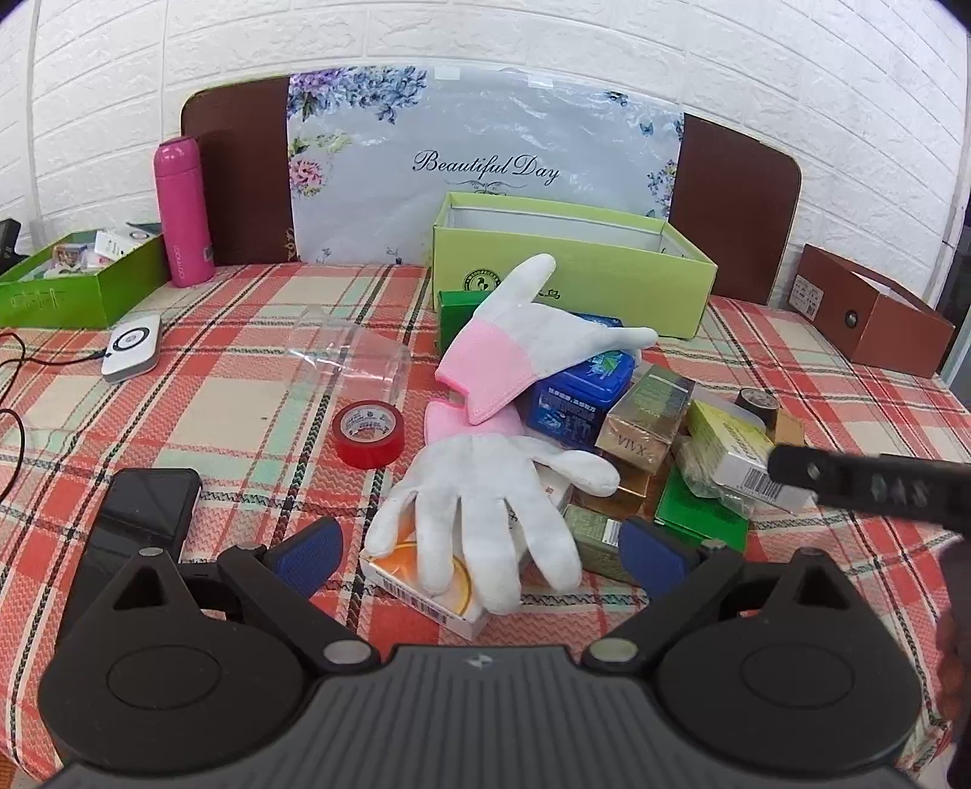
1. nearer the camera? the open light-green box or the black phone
The black phone.
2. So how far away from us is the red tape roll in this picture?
27.7 centimetres.
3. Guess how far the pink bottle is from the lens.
42.6 centimetres.
